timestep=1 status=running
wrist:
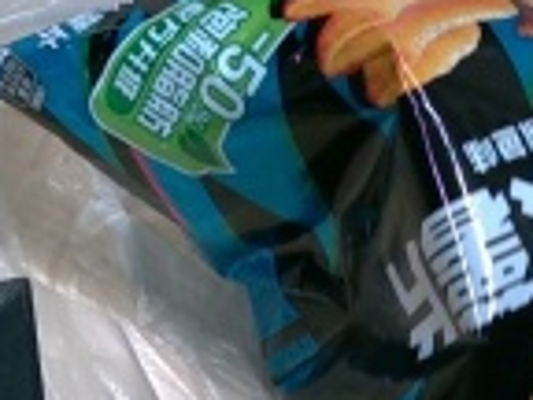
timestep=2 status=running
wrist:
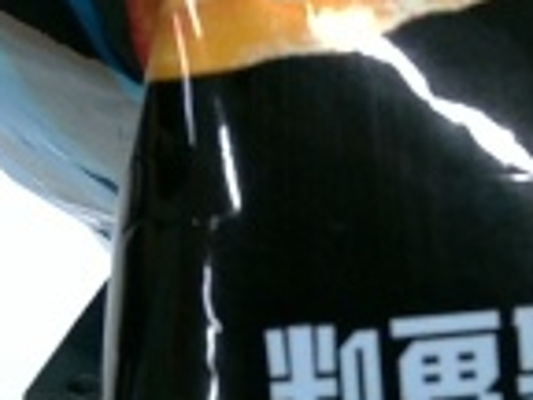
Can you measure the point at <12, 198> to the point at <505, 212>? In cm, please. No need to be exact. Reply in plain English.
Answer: Roughly 31 cm in a straight line.
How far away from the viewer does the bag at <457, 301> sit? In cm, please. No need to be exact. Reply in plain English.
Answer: Depth: 6 cm.
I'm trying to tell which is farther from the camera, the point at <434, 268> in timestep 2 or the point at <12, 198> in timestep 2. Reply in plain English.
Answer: The point at <12, 198> in timestep 2 lies farther out.
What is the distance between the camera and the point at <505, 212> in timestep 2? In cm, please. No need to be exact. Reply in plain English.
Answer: It's about 6 cm away.
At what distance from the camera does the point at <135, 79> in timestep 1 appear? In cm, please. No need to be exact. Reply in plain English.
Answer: 19 cm.
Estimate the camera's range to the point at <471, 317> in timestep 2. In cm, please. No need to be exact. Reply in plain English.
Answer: Somewhere near 6 cm.
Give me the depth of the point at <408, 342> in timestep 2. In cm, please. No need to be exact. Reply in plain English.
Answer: Depth: 6 cm.
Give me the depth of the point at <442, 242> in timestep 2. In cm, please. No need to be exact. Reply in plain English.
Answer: It's roughly 6 cm from the lens.
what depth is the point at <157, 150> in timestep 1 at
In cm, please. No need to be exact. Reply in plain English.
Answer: 19 cm.
